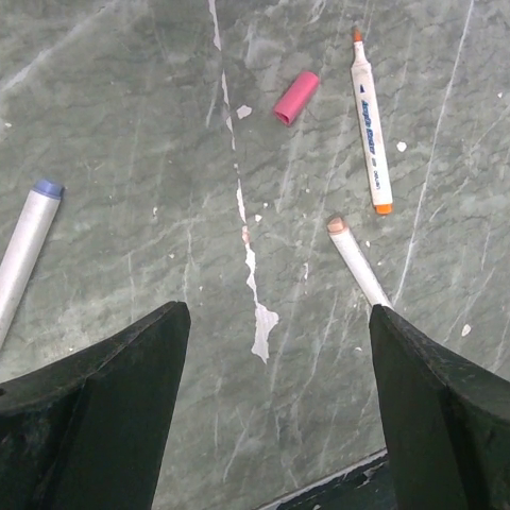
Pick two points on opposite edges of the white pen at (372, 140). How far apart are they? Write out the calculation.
Physical size: about 11.4 cm
Opposite edges: (354, 29), (385, 213)
Size in pixels = sqrt((385 - 354)^2 + (213 - 29)^2) = 187 px
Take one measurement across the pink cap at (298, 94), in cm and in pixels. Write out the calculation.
Physical size: about 3.2 cm
Opposite edges: (279, 119), (314, 75)
Size in pixels = sqrt((314 - 279)^2 + (119 - 75)^2) = 56 px
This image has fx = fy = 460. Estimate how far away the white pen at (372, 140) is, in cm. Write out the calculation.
Distance from the camera = focal length * physical size / size in pixels = 460 * 11.4 / 187 = 28.0 cm
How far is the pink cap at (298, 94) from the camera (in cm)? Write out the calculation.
Distance from the camera = focal length * physical size / size in pixels = 460 * 3.2 / 56 = 26.3 cm
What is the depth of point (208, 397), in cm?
27.8
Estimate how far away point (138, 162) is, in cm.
23.6
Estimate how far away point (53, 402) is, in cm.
7.0
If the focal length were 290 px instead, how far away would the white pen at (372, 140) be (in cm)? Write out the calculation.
Distance from the camera = focal length * physical size / size in pixels = 290 * 11.4 / 187 = 17.7 cm
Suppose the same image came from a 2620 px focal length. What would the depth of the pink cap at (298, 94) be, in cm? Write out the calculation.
Distance from the camera = focal length * physical size / size in pixels = 2620 * 3.2 / 56 = 149.7 cm
